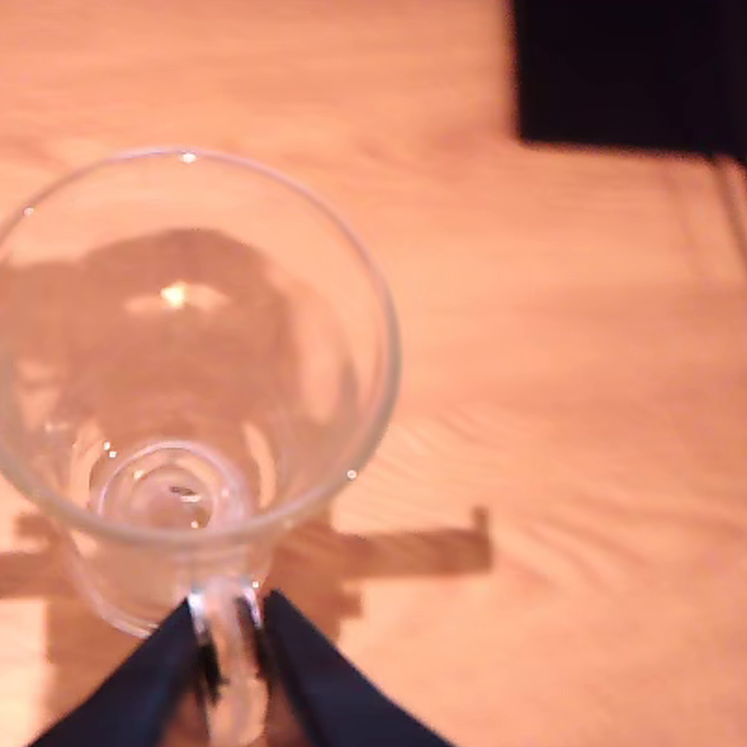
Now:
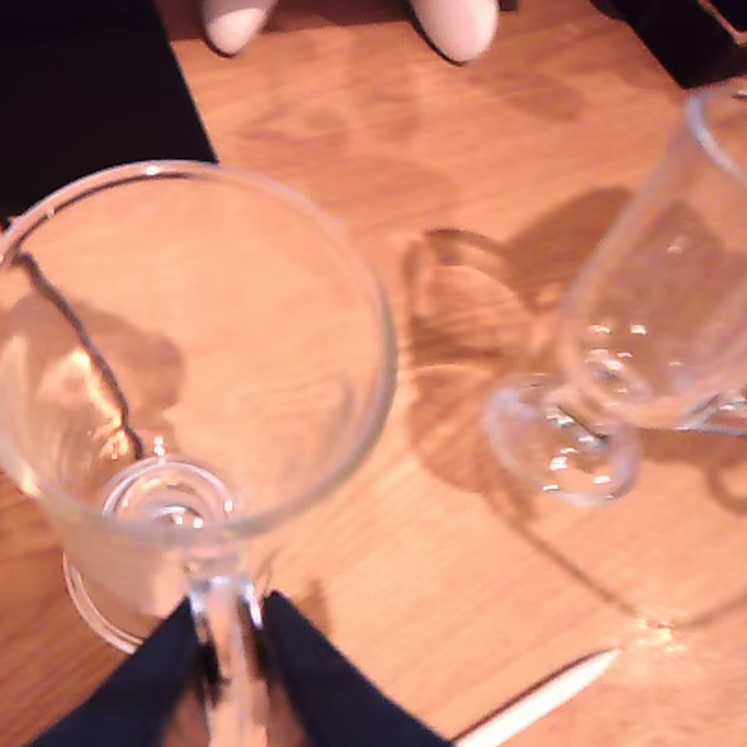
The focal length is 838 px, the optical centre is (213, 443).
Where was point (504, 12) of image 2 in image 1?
out of view
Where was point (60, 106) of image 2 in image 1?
out of view
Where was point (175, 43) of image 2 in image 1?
out of view
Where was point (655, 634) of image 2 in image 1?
out of view
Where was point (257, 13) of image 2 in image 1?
out of view
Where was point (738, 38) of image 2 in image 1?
out of view
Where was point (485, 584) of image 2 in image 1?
out of view
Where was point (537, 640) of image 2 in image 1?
out of view
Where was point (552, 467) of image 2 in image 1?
out of view
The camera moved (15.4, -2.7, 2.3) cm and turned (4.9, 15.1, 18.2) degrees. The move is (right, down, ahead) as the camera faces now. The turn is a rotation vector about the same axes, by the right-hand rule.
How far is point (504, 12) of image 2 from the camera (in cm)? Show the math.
Same point in image 1: out of view, so can't triangulate
Depth by eye ≈ 47.9 cm
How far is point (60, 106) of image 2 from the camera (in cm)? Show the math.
Same point in image 1: out of view, so can't triangulate
Depth by eye ≈ 37.0 cm
